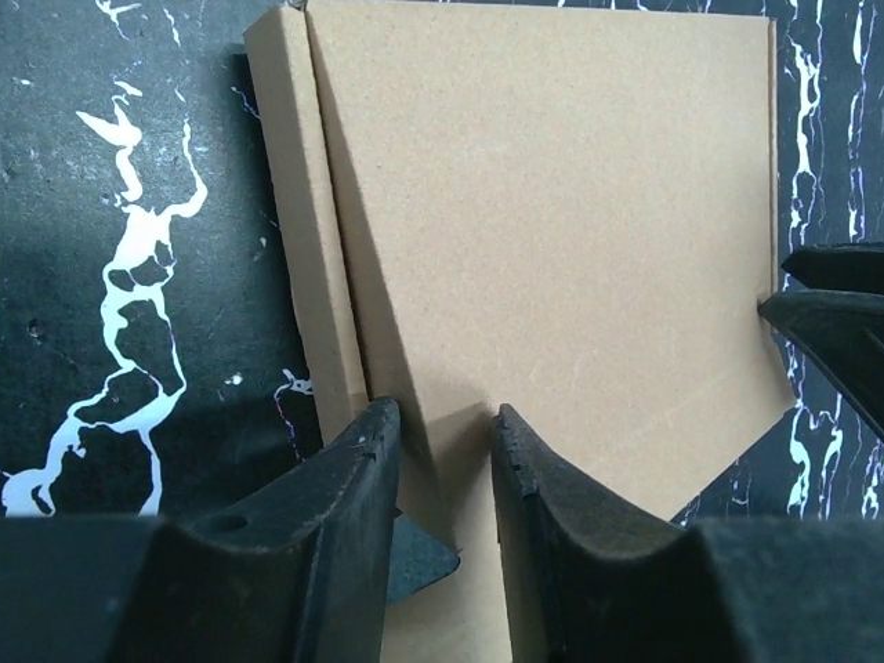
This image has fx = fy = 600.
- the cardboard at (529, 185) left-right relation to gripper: right
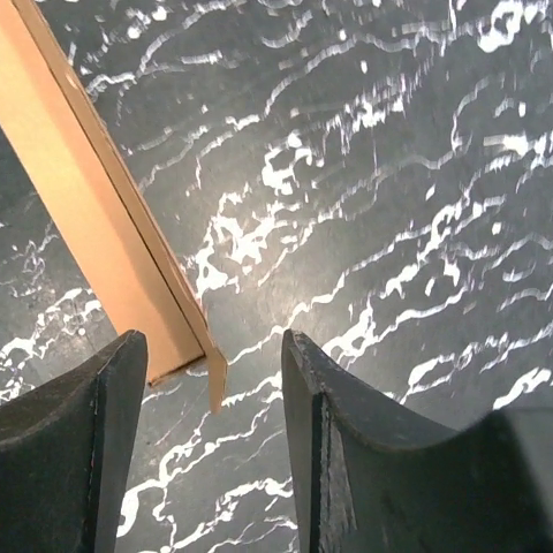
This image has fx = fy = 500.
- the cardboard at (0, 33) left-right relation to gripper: left
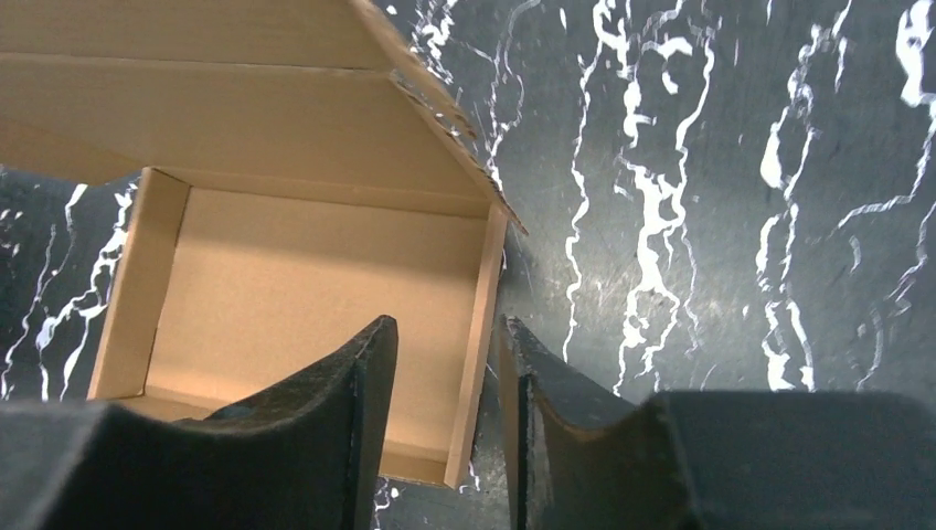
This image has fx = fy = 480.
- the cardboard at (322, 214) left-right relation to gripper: left
